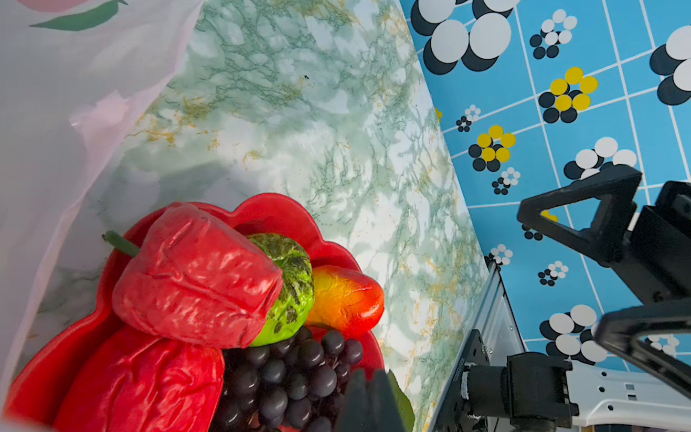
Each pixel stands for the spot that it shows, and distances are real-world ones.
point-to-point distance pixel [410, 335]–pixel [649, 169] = 51.0 centimeters
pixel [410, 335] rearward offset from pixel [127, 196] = 23.4 centimeters
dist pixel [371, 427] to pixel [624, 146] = 73.0 centimeters
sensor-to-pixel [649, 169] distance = 58.3 centimeters
